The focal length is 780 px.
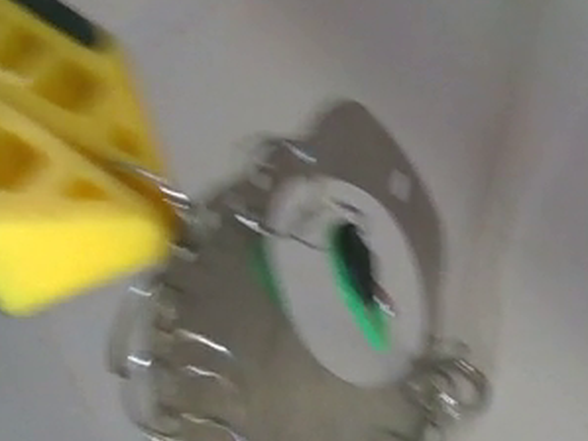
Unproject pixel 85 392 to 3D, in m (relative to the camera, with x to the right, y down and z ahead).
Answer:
(-0.096, 0.080, 0.362)

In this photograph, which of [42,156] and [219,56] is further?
[219,56]

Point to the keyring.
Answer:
(307, 396)

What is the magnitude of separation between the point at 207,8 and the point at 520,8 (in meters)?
0.20

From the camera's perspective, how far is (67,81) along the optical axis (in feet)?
0.50

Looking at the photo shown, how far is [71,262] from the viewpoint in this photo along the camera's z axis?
5.71 inches

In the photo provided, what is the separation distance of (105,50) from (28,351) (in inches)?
10.65

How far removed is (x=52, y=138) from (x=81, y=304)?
266mm

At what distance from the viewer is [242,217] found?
0.568ft

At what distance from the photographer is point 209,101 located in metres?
0.44

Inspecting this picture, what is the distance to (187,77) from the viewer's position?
1.515ft

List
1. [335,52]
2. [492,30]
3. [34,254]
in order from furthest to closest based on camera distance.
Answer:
[335,52] → [492,30] → [34,254]

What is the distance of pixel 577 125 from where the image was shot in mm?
339

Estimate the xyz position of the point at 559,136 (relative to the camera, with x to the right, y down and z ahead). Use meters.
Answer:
(0.119, -0.037, 0.340)

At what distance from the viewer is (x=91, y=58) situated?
0.15 m

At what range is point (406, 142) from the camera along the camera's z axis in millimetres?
372

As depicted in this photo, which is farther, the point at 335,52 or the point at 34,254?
the point at 335,52

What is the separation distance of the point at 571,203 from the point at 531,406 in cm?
9.1
